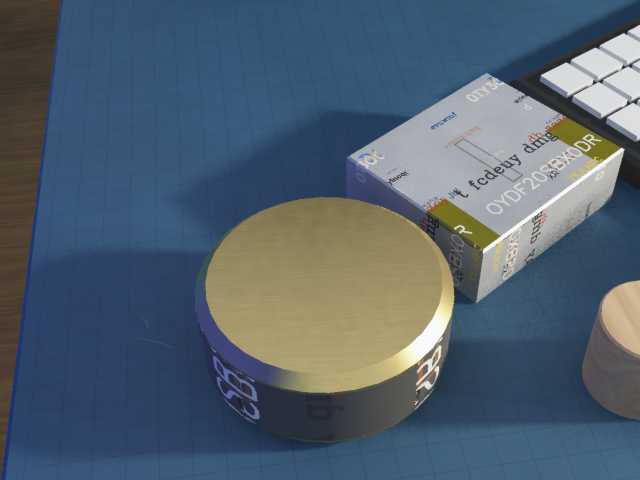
what depth is the box at (487, 179) at
Answer: Roughly 33.7 centimeters
Estimate the camera's range to the point at (316, 206).
Answer: Roughly 31.9 centimeters
Next, the distance between the box at (487, 179) and the can at (325, 318).
Answer: Roughly 9.4 centimeters
Which is at less depth: the point at (639, 128) or the point at (399, 353)?
Answer: The point at (399, 353)
Give me the range from the camera to the can at (325, 318).
Answer: Roughly 28.3 centimeters
What is the distance between the camera and the point at (570, 114)?
Answer: Roughly 38.6 centimeters
